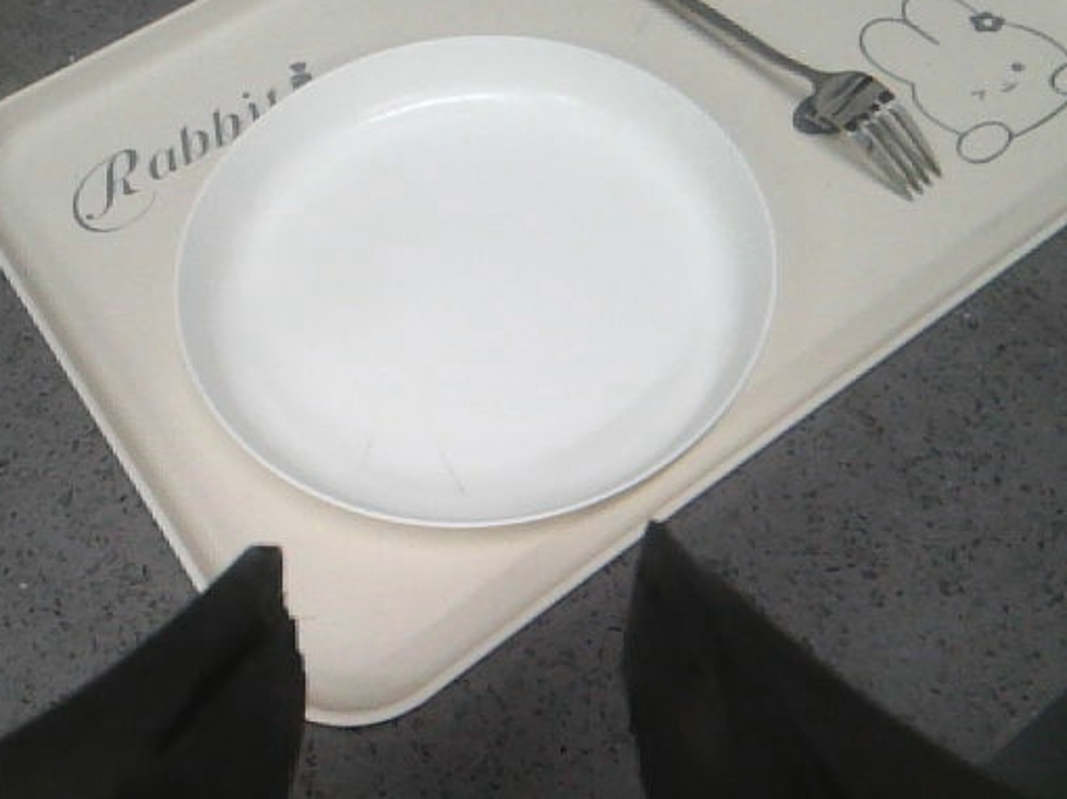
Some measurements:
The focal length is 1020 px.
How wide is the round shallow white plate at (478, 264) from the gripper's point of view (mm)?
about 182 mm
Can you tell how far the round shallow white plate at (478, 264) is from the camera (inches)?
about 13.1 in
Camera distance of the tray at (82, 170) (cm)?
about 36.8 cm
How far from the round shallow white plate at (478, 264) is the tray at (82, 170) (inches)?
about 5.9 in
